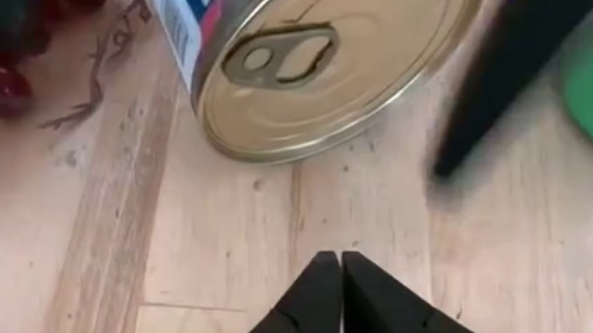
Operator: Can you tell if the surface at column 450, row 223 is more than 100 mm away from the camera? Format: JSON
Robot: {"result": true}
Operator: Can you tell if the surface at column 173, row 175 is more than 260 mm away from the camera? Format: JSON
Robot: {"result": false}
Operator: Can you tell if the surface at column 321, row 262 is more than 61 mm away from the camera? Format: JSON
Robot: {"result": true}
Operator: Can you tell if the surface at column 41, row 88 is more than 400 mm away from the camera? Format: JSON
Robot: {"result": false}
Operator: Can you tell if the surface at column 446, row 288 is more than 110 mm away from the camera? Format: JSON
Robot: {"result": true}
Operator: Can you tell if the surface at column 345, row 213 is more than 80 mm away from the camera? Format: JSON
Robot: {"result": true}
